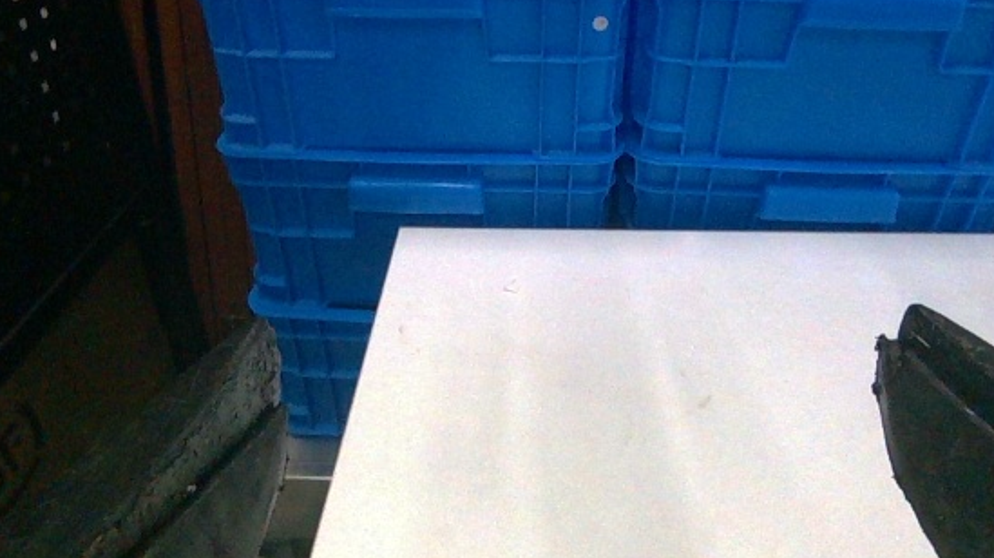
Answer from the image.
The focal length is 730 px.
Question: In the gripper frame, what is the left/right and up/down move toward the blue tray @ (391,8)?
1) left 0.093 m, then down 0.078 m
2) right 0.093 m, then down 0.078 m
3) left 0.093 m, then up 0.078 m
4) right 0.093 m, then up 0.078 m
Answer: 1)

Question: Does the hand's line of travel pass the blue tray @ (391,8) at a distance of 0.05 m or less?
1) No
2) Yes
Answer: 1)

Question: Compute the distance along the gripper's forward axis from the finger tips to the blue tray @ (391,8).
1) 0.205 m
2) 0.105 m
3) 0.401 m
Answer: 3)

